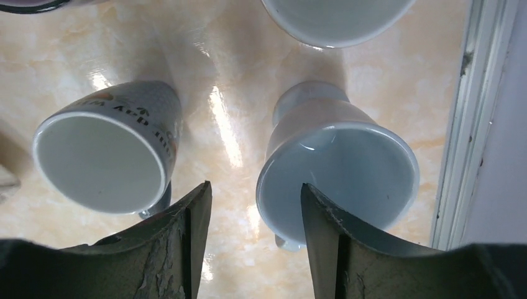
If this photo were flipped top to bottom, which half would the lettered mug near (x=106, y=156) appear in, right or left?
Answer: left
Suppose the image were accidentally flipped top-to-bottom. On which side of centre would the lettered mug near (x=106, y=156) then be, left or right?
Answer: left
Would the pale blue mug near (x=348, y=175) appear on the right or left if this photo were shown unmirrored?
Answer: right
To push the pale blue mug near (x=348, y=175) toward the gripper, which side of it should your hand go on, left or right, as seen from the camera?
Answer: right
